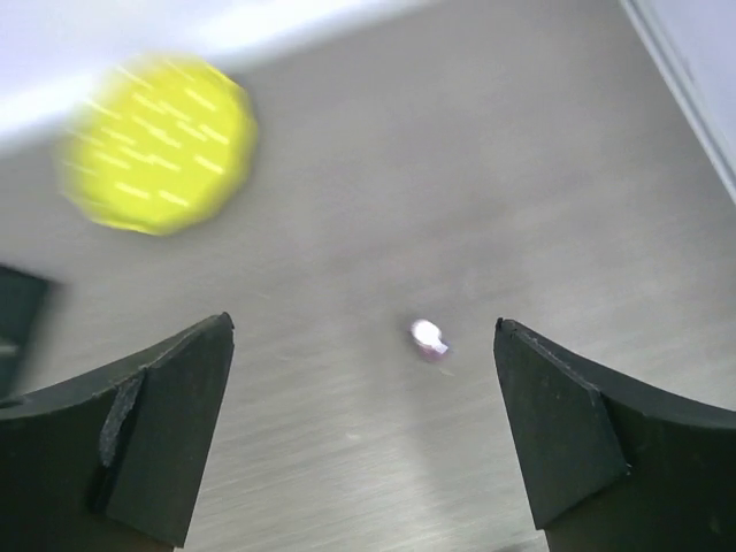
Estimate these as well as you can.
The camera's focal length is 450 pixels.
Check whether pixel 46,431 lies at a greater depth than pixel 222,242.
No.
Can you tell how far pixel 349,439 is from the camera? Answer in meters.
0.385 m or so.
For this image, determine the depth of pixel 183,232. Answer in meters.
I'd estimate 0.461 m.
How long would a straight line from pixel 46,431 to pixel 183,232 be? Answer in meters.
approx 0.426 m
What's the depth of pixel 467,462 in this frame? Answer in meters.
Approximately 0.368 m.
How long would a straight line from pixel 467,462 to pixel 222,242 be? Answer in meters.
Looks like 0.307 m.
